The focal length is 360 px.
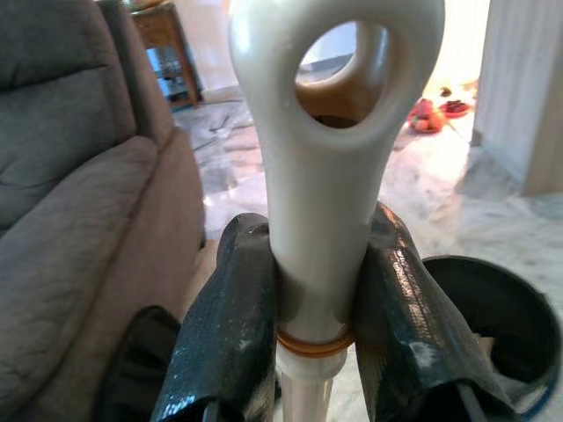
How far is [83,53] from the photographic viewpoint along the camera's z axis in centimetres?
84.1

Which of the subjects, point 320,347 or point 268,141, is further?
point 320,347

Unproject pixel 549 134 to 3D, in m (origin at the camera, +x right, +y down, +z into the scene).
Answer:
(0.828, -0.232, 1.110)

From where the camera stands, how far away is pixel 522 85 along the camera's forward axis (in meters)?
1.16

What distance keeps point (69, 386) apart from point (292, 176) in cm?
57.4

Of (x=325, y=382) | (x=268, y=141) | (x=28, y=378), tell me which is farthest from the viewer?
(x=28, y=378)

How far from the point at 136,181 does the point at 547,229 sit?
120.4 centimetres

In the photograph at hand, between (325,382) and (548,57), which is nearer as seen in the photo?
(325,382)

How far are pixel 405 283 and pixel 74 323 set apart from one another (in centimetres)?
57.2

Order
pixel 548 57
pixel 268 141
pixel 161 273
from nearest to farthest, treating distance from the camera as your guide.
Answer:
pixel 268 141 < pixel 161 273 < pixel 548 57

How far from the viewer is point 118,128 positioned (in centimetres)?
90.2

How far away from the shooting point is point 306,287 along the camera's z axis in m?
0.08

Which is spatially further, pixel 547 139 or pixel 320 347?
pixel 547 139

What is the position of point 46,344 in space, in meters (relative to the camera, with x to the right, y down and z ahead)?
(-0.309, 0.177, 0.467)

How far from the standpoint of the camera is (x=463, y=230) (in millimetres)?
1186

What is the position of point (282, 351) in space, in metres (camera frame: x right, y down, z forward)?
(0.000, 0.037, 0.093)

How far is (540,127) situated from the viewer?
1.10 m

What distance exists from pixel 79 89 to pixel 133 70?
162 millimetres

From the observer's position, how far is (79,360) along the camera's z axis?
0.51 m

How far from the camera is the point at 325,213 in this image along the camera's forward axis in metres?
0.07

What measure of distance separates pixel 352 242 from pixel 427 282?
1.6 centimetres

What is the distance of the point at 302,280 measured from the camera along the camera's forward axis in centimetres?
7.6

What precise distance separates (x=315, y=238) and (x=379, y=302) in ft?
0.05
